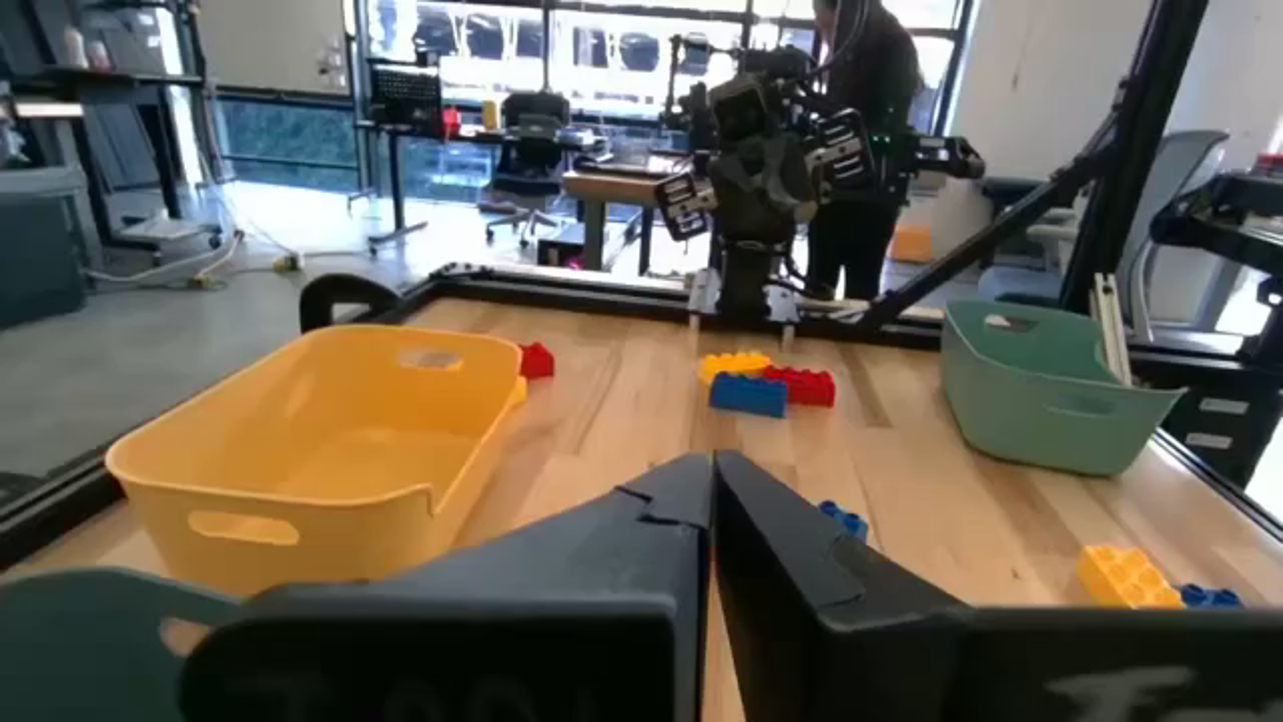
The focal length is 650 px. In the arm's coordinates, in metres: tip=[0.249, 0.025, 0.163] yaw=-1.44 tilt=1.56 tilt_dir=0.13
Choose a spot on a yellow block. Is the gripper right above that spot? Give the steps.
Yellow block: pixel (1125, 582)
Spot straight below the gripper: below the picture
Error right in the picture ~ 0.262 m
Error up in the picture ~ 0.187 m
Picture right, in the arm's axes = (cos(yaw), sin(yaw)) = (cos(-1.44), sin(-1.44)) = (0.130, -0.991)
Picture up, in the arm's axes = (-sin(yaw), cos(yaw)) = (0.991, 0.130)
Move = error right * picture right + error up * picture up = 0.262 * (0.130, -0.991) + 0.187 * (0.991, 0.130) = (0.219, -0.235) m
Goal = tip + move = (0.249, 0.025) + (0.219, -0.235) = (0.468, -0.210) m
Length of the move = sqrt(0.219**2 + (-0.235)**2) = 0.321 m
Lined up (within 0.02 m)? 0.321 >= 0.02, so no
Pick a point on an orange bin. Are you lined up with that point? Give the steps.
Orange bin: pixel (305, 478)
Spot straight below the gripper: below the picture
Error right in the picture ~ -0.210 m
Error up in the picture ~ 0.257 m
Picture right, in the arm's axes = (cos(yaw), sin(yaw)) = (cos(-1.44), sin(-1.44)) = (0.130, -0.991)
Picture up, in the arm's axes = (-sin(yaw), cos(yaw)) = (0.991, 0.130)
Move = error right * picture right + error up * picture up = -0.210 * (0.130, -0.991) + 0.257 * (0.991, 0.130) = (0.227, 0.242) m
Goal = tip + move = (0.249, 0.025) + (0.227, 0.242) = (0.476, 0.267) m
Length of the move = sqrt(0.227**2 + 0.242**2) = 0.332 m
Lined up (within 0.02 m)? 0.332 >= 0.02, so no
